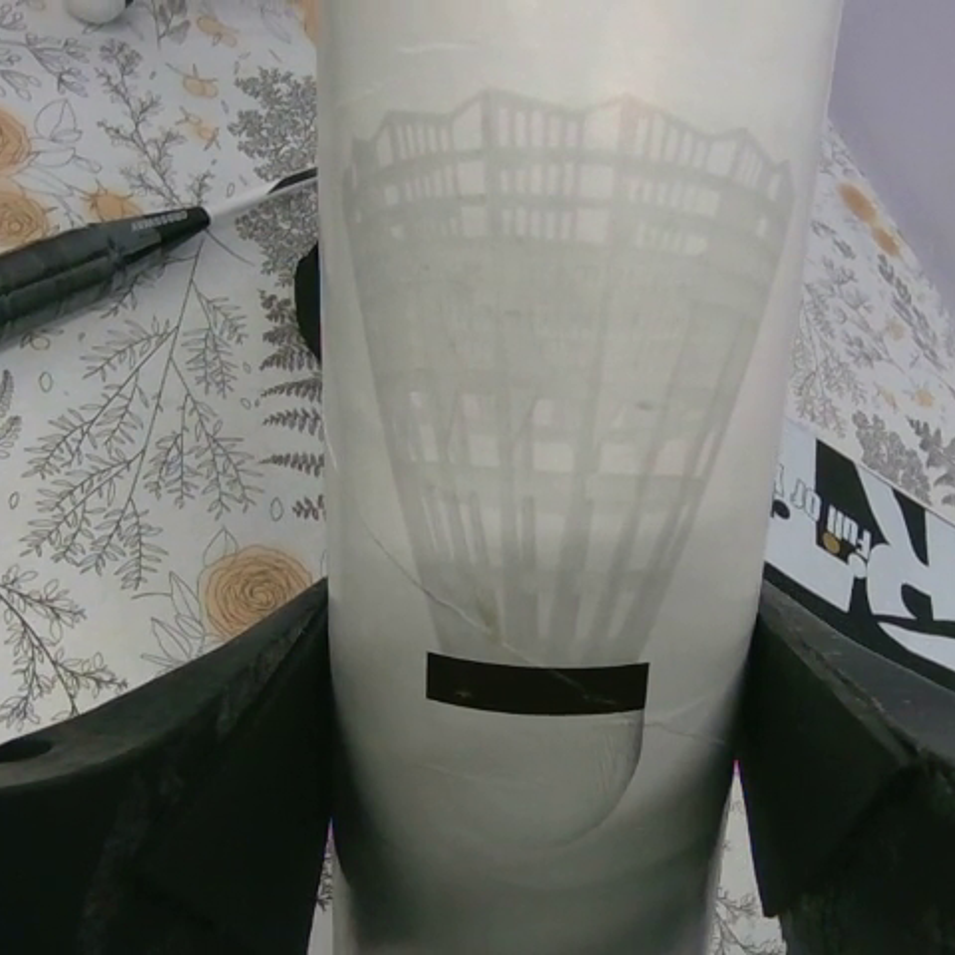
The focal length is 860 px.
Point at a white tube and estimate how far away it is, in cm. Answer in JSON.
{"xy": [572, 140], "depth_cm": 8.1}
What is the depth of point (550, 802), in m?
0.099
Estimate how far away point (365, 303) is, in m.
0.090
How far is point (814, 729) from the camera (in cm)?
9.6
